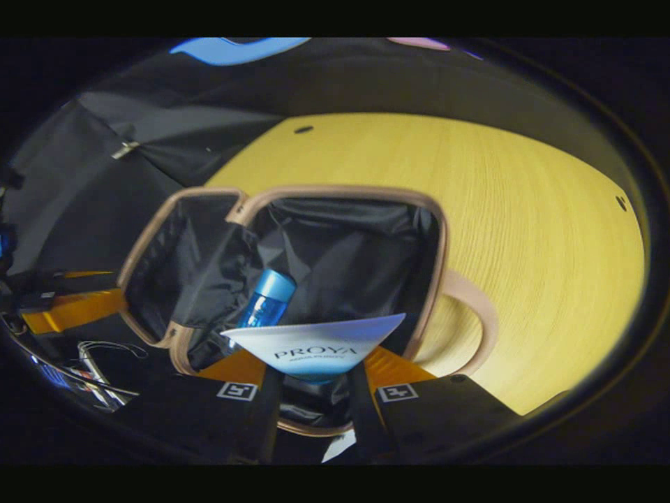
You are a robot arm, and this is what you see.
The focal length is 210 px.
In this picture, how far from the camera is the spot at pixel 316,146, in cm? 48.0 cm
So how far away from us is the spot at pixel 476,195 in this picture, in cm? 27.5 cm
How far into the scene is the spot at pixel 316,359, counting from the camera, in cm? 8.5 cm
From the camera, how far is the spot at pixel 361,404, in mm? 67 mm
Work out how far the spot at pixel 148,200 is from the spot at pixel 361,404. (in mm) 916 mm
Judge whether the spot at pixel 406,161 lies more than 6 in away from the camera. yes
